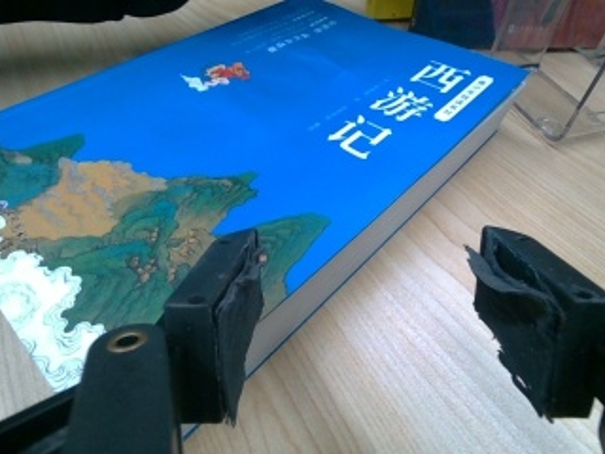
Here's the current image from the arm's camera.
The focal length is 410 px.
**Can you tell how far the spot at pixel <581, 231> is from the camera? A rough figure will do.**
0.19 m

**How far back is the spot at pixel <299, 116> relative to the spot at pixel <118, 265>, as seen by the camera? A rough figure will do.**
0.05 m

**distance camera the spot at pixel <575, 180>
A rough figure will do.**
0.22 m

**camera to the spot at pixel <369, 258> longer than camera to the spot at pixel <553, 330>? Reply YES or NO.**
YES

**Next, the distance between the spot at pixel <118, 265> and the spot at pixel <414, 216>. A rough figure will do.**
0.13 m

